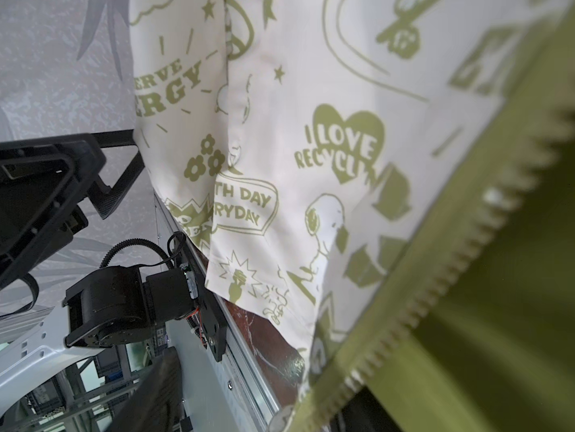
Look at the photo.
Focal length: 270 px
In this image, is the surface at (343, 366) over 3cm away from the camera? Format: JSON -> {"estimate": true}
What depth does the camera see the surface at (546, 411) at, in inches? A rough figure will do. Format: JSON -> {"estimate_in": 3}
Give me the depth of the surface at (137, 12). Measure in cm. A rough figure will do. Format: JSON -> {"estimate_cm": 10}
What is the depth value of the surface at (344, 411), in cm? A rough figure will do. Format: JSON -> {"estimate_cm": 8}
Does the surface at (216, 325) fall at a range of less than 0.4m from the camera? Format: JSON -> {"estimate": true}
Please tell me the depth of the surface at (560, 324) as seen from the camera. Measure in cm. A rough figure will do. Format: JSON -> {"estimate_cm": 8}
